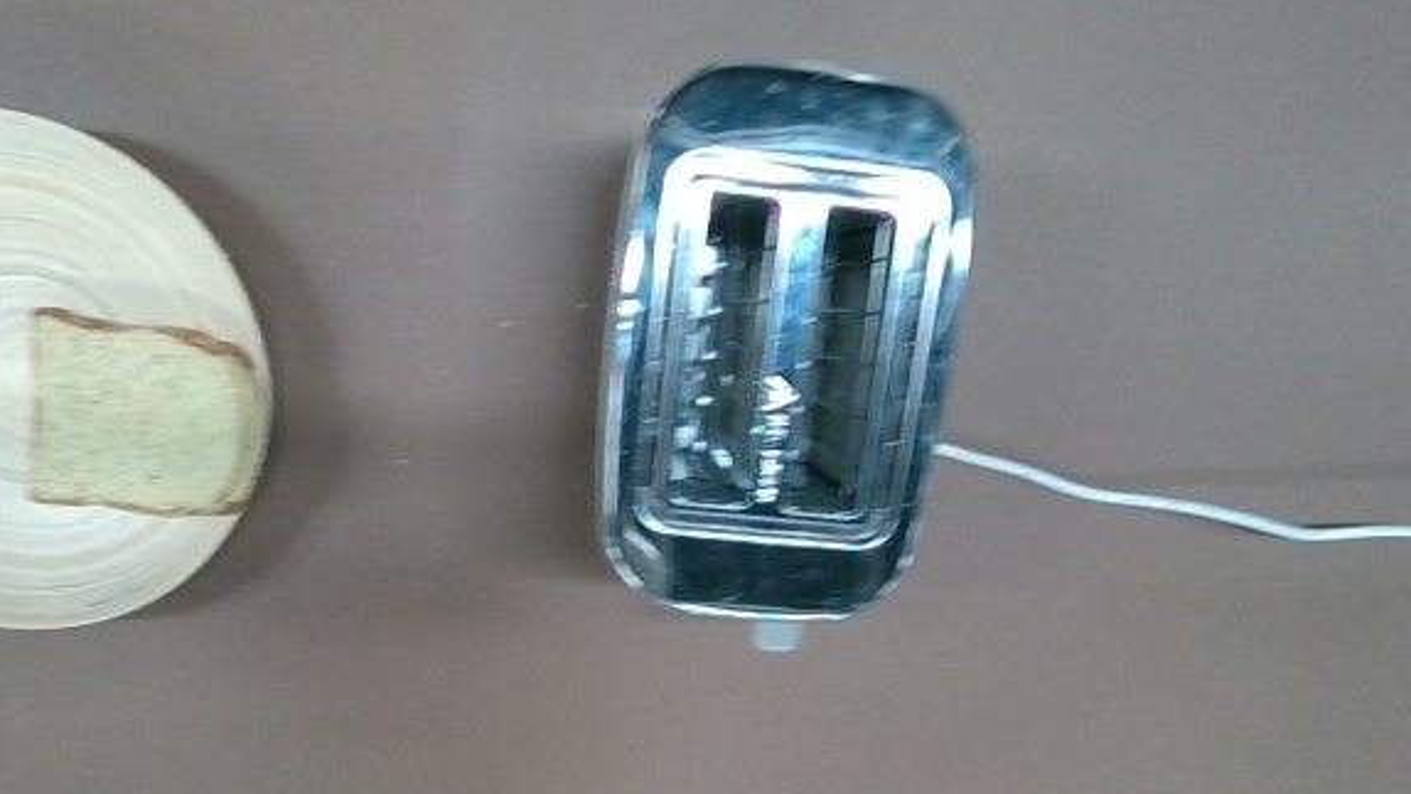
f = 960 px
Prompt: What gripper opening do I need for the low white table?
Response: I can't spot any low white table.

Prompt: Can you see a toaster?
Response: yes

